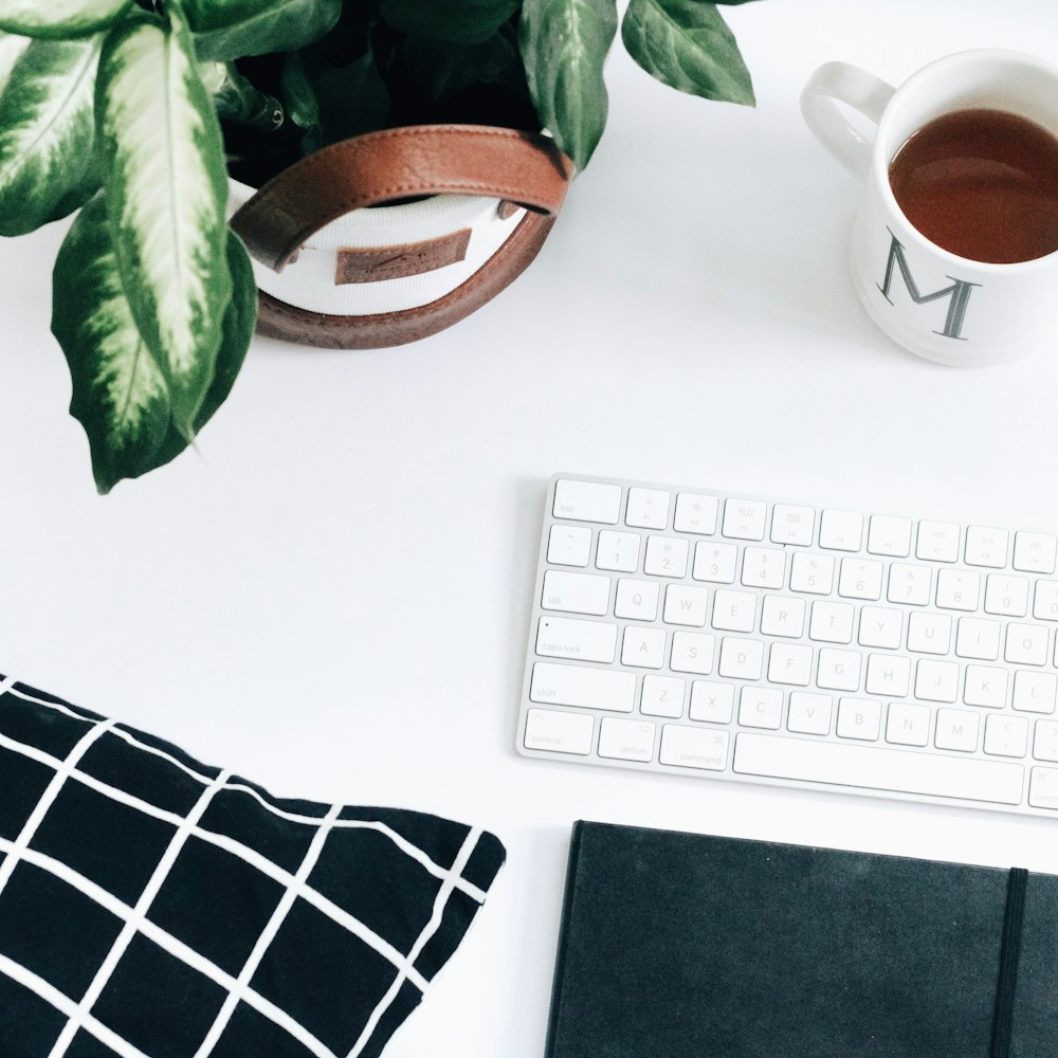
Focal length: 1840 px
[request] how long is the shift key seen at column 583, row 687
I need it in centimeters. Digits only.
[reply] 4.1
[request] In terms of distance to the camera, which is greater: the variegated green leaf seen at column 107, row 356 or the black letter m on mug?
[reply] black letter m on mug
